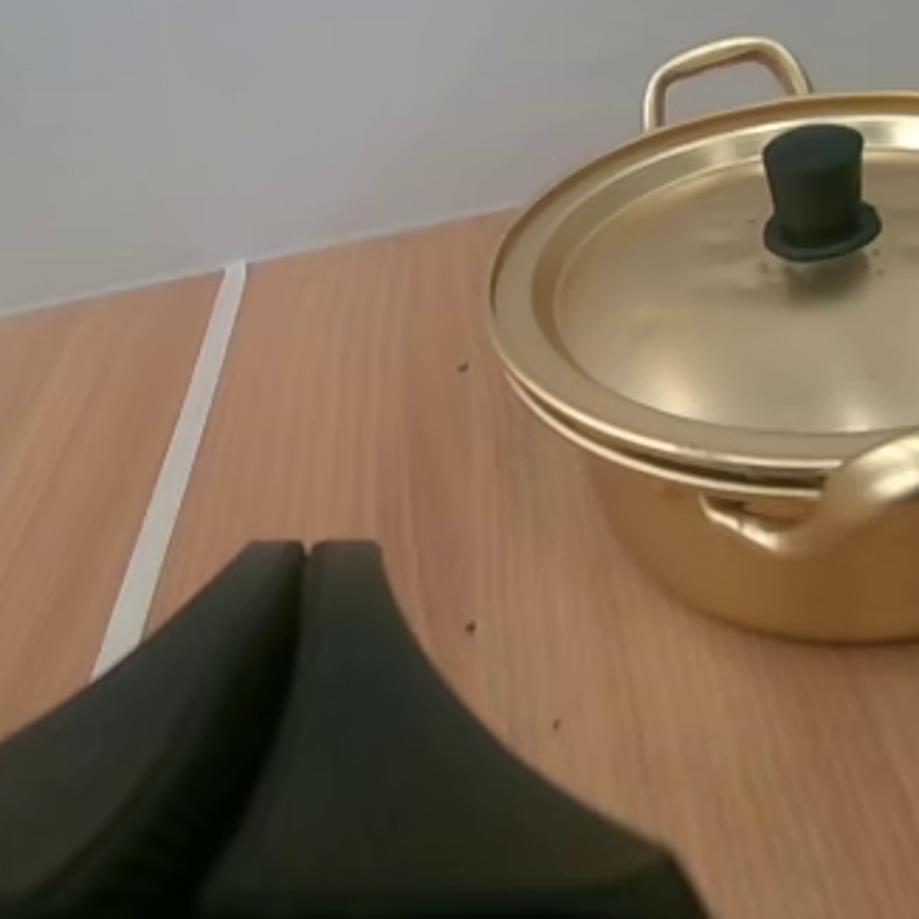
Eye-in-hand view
Measured in 3D, the distance from the pot at column 841, row 508 to the black knob at column 813, row 193 is 0.087 meters.
The width across the black knob works out to 0.020 meters.
In real life, the black knob is about 0.032 meters long.
